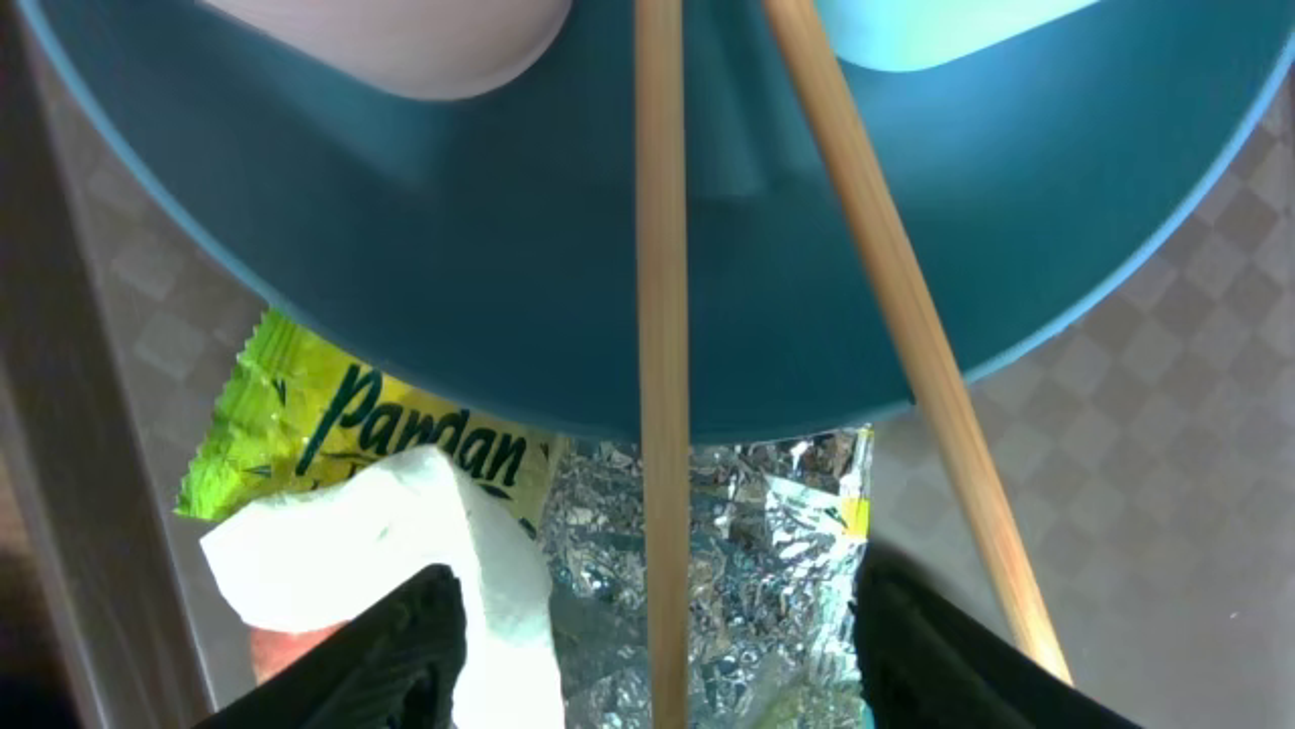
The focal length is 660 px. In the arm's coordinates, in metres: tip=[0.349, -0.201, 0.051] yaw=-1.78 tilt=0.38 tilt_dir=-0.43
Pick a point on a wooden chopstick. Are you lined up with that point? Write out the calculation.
Wooden chopstick: pixel (883, 246)
Where the gripper would land: (629, 500)
Offset right in the image ~ 0.036 m
Offset up in the image ~ 0.052 m
Image right, in the arm's axes = (cos(yaw), sin(yaw)) = (cos(-1.78), sin(-1.78)) = (-0.208, -0.978)
Image up, in the arm's axes = (-sin(yaw), cos(yaw)) = (0.978, -0.208)
Move = offset right * image right + offset up * image up = 0.036 * (-0.208, -0.978) + 0.052 * (0.978, -0.208) = (0.043, -0.046) m
Target = tip + move = (0.349, -0.201) + (0.043, -0.046) = (0.392, -0.247) m
Length of the move = sqrt(0.043**2 + (-0.046)**2) = 0.063 m
Lined up (within 0.02 m)? 0.063 >= 0.02, so no
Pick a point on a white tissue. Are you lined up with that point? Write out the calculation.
White tissue: pixel (312, 553)
Where the gripper would land: (629, 500)
Offset right in the image ~ -0.058 m
Offset up in the image ~ -0.002 m
Image right, in the arm's axes = (cos(yaw), sin(yaw)) = (cos(-1.78), sin(-1.78)) = (-0.208, -0.978)
Image up, in the arm's axes = (-sin(yaw), cos(yaw)) = (0.978, -0.208)
Move = offset right * image right + offset up * image up = -0.058 * (-0.208, -0.978) + (-0.002) * (0.978, -0.208) = (0.010, 0.057) m
Target = tip + move = (0.349, -0.201) + (0.010, 0.057) = (0.359, -0.144) m
Length of the move = sqrt(0.010**2 + 0.057**2) = 0.058 m
Lined up (within 0.02 m)? 0.058 >= 0.02, so no
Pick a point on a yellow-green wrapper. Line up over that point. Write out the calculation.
Yellow-green wrapper: pixel (316, 414)
Where the gripper would land: (629, 500)
Offset right in the image ~ -0.062 m
Offset up in the image ~ 0.021 m
Image right, in the arm's axes = (cos(yaw), sin(yaw)) = (cos(-1.78), sin(-1.78)) = (-0.208, -0.978)
Image up, in the arm's axes = (-sin(yaw), cos(yaw)) = (0.978, -0.208)
Move = offset right * image right + offset up * image up = -0.062 * (-0.208, -0.978) + 0.021 * (0.978, -0.208) = (0.033, 0.056) m
Target = tip + move = (0.349, -0.201) + (0.033, 0.056) = (0.382, -0.145) m
Length of the move = sqrt(0.033**2 + 0.056**2) = 0.065 m
Already lined up (within 0.02 m)? 0.065 >= 0.02, so no
